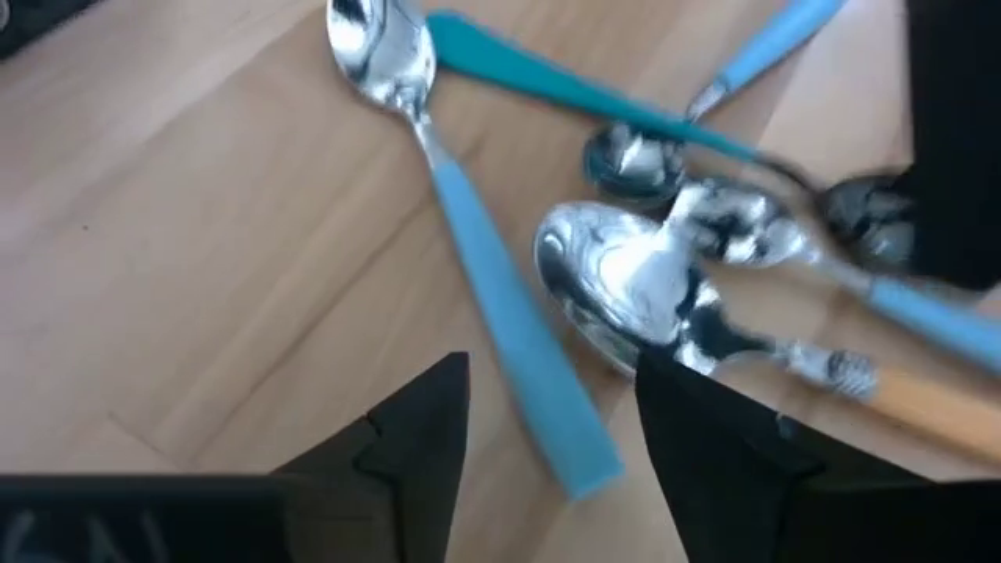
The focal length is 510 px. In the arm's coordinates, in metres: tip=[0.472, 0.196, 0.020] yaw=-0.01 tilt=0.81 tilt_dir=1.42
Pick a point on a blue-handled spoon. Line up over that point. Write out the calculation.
Blue-handled spoon: at (468, 249)
Going straight down, the gripper lands at: (539, 386)
Offset right in the image ≈ -0.018 m
Offset up in the image ≈ 0.035 m
Image right, in the arm's axes = (cos(yaw), sin(yaw)) = (cos(-0.01), sin(-0.01)) = (1.000, -0.010)
Image up, in the arm's axes = (-sin(yaw), cos(yaw)) = (0.010, 1.000)
Move = offset right × image right + offset up × image up = -0.018 × (1.000, -0.010) + 0.035 × (0.010, 1.000) = (-0.018, 0.035) m
New position = tip + move = (0.472, 0.196) + (-0.018, 0.035) = (0.454, 0.231) m
Distance to move = √((-0.018)² + 0.035²) = 0.039 m
Lined up already (within 0.02 m)? 0.039 ≥ 0.02, so no
